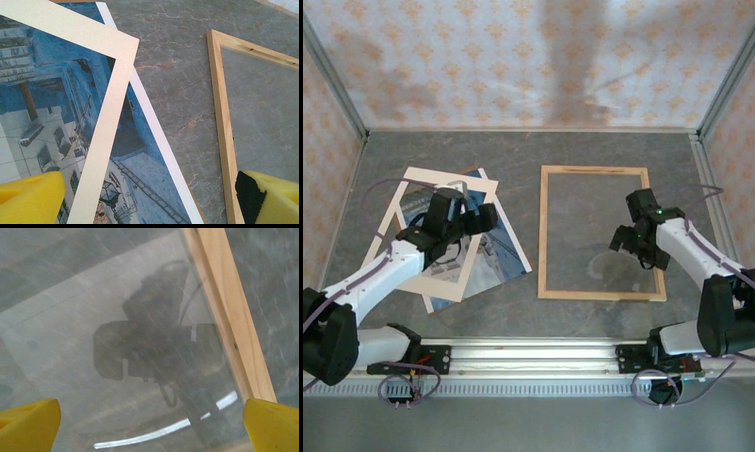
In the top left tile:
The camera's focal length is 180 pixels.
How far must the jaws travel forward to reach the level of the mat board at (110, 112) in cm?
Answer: 13.7 cm in the pointing direction.
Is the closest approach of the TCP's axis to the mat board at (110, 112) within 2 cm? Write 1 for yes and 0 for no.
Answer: 0
